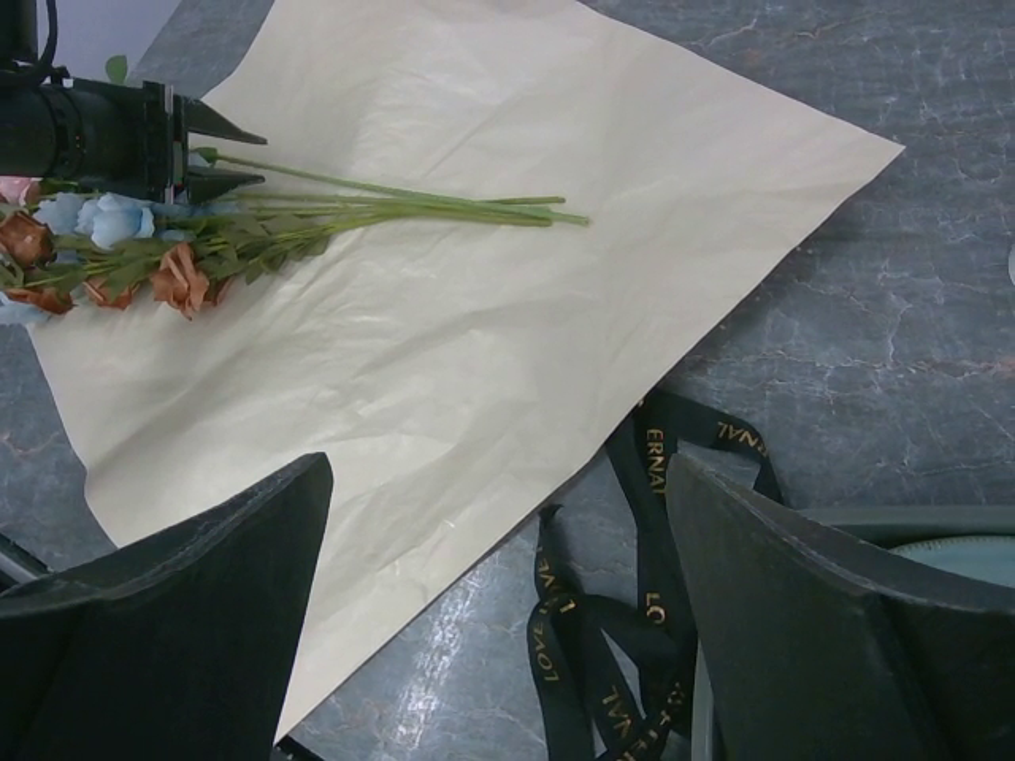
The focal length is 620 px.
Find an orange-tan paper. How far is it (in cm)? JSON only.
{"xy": [460, 360], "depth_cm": 43.8}
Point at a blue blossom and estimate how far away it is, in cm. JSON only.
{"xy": [57, 213], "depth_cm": 53.1}
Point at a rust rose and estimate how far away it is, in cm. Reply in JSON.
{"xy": [181, 284], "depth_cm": 46.9}
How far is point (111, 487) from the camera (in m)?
0.481
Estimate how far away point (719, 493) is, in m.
0.114
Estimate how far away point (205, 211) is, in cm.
52.1
